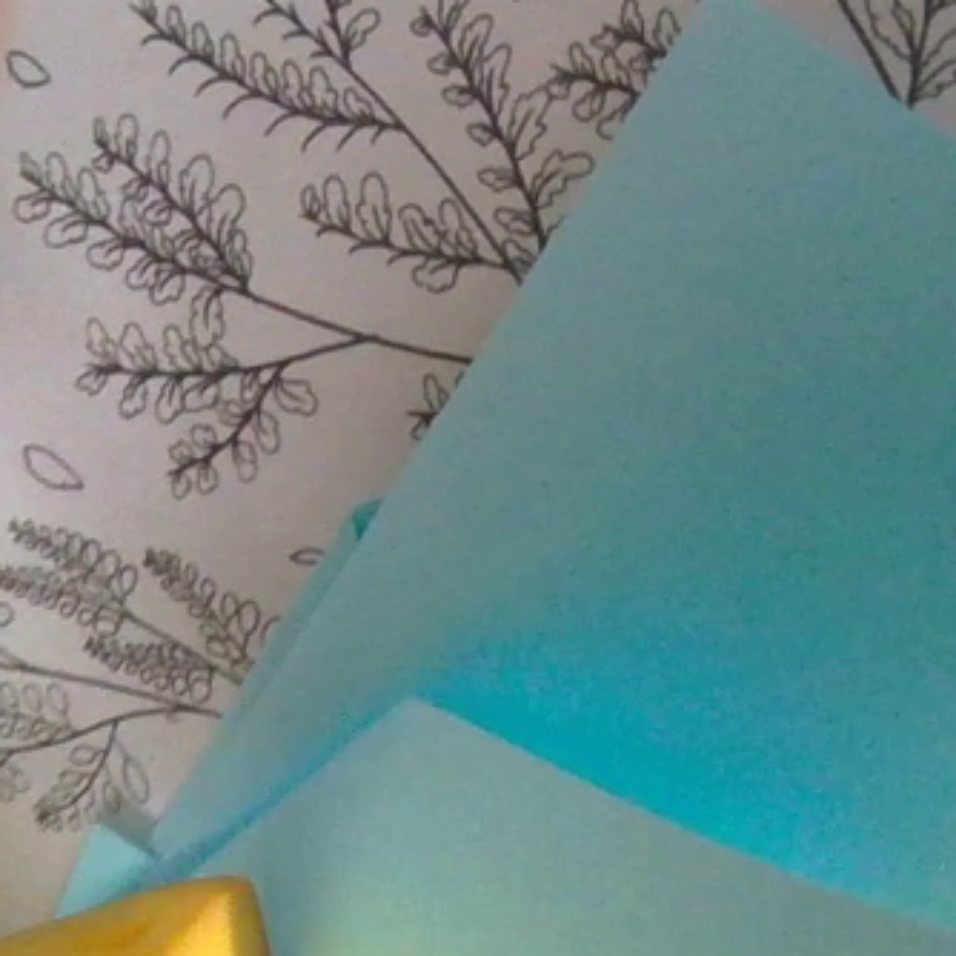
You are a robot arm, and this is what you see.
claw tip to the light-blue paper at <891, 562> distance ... 4 cm
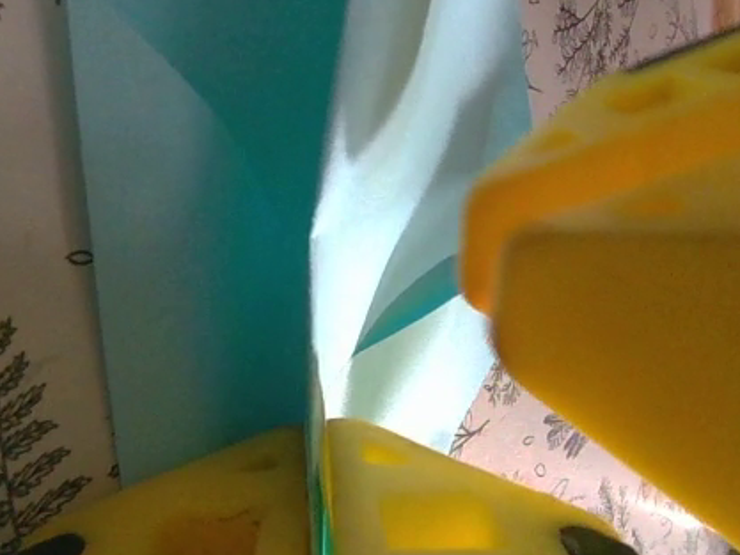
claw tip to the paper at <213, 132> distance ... 5 cm
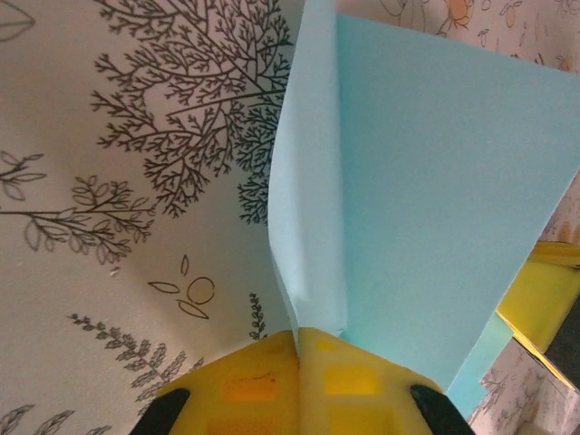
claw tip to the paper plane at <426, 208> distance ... 5 cm
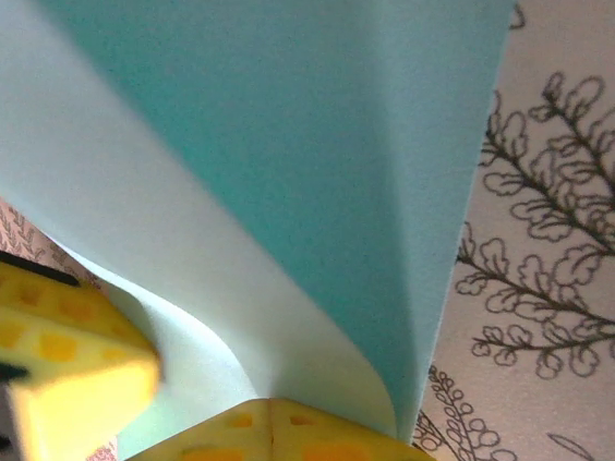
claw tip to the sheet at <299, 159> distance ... 6 cm
